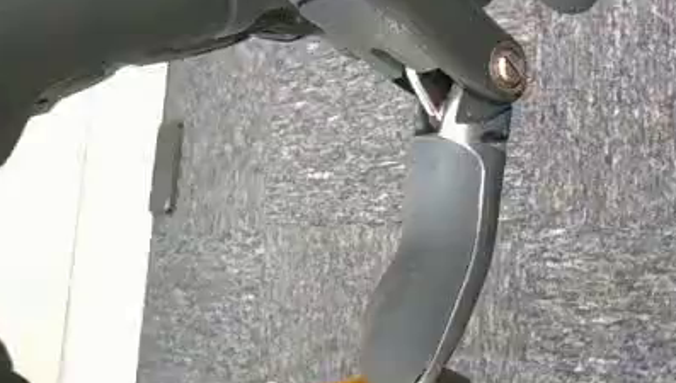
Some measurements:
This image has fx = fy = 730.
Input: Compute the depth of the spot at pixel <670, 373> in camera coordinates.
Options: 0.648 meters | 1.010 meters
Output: 0.648 meters
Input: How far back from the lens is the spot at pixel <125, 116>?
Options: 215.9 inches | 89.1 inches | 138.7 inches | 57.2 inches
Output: 57.2 inches
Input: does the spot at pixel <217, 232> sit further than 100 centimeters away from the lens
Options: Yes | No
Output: Yes
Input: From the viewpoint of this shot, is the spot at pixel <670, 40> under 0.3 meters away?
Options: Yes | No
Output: No
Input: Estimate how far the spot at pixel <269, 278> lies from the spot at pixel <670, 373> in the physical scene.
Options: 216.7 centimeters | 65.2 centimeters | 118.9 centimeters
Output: 65.2 centimeters
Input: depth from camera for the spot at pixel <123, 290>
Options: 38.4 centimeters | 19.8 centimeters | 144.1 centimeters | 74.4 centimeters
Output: 144.1 centimeters
